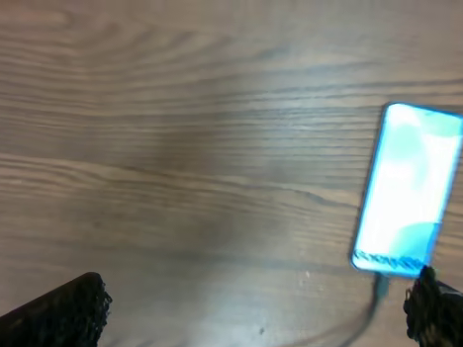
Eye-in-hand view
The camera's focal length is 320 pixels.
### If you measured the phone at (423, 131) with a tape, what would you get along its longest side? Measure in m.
0.157 m

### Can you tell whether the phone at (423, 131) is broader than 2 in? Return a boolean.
true

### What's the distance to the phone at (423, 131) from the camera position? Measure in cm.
28.9 cm

